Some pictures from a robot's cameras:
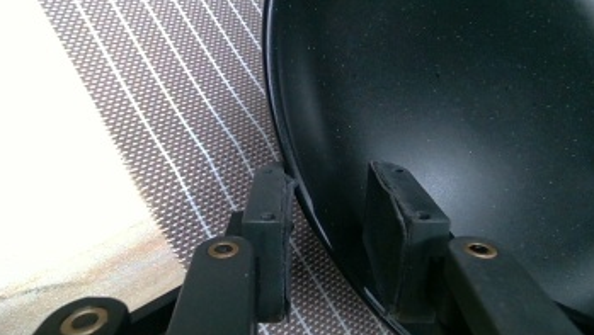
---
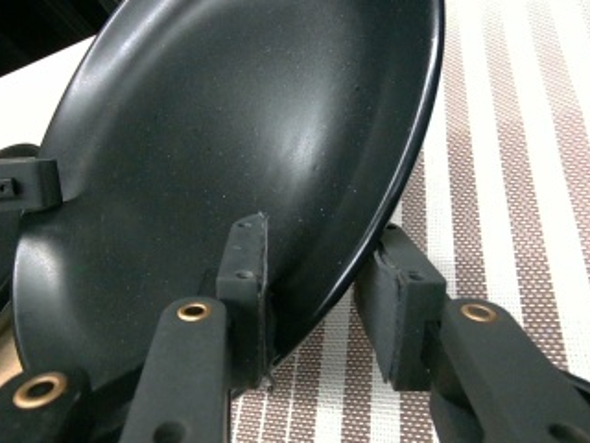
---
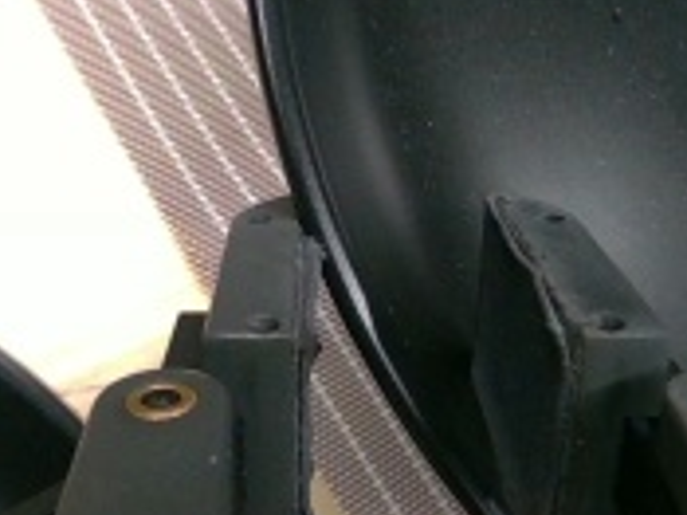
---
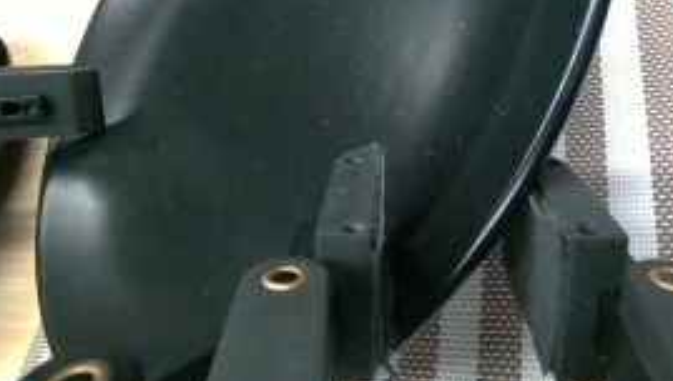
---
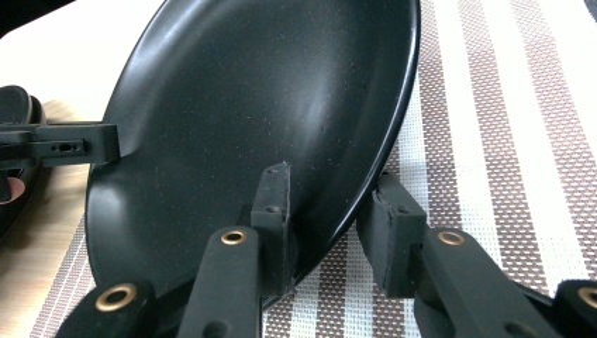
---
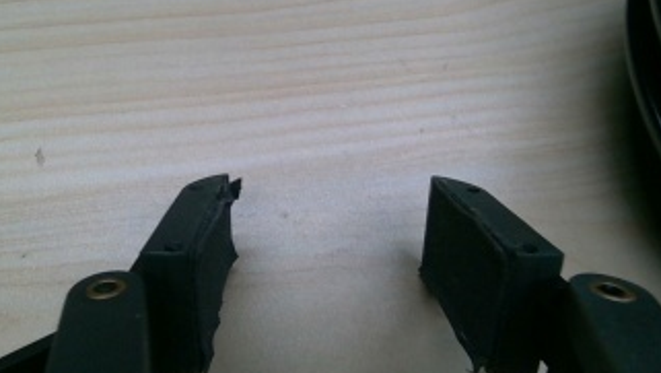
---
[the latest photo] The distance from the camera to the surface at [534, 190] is 0.128 m.
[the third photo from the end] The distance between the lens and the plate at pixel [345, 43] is 0.163 m.
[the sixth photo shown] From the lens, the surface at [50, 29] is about 0.144 m away.
